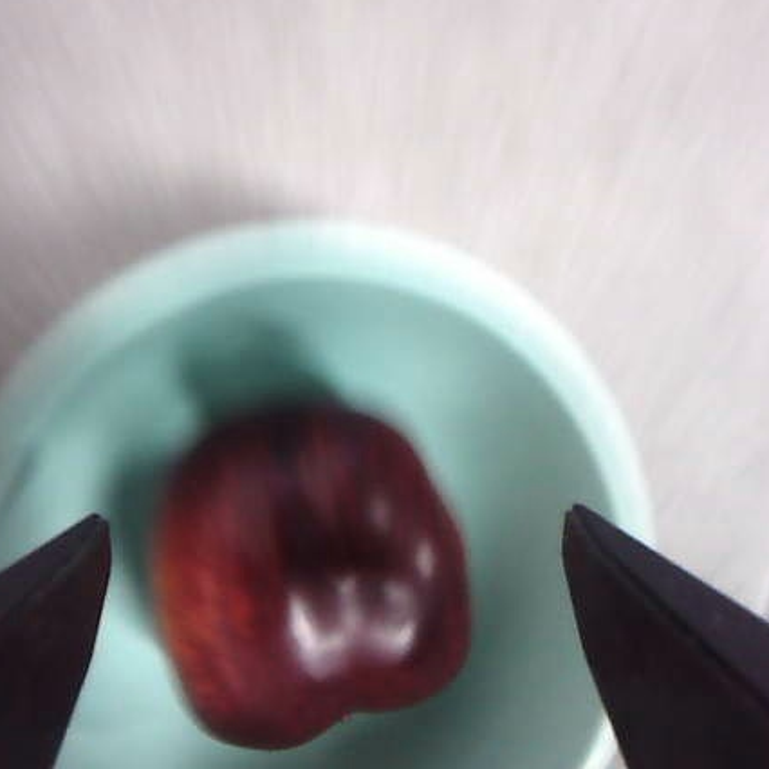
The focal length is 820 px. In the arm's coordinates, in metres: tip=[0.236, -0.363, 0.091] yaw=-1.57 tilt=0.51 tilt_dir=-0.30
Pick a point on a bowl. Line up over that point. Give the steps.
Bowl: at (244, 316)
Going straight down, the gripper lands at: (328, 520)
Error right in the image ≈ -0.013 m
Error up in the image ≈ 0.042 m
Image right, in the arm's axes = (cos(yaw), sin(yaw)) = (cos(-1.57), sin(-1.57)) = (0.001, -1.000)
Image up, in the arm's axes = (-sin(yaw), cos(yaw)) = (1.000, 0.001)
Move = error right · image right + error up · image up = -0.013 · (0.001, -1.000) + 0.042 · (1.000, 0.001) = (0.042, 0.013) m
New position = tip + move = (0.236, -0.363) + (0.042, 0.013) = (0.278, -0.350) m
Distance to move = √(0.042² + 0.013²) = 0.044 m
Already lined up (within 0.02 m)? 0.044 ≥ 0.02, so no
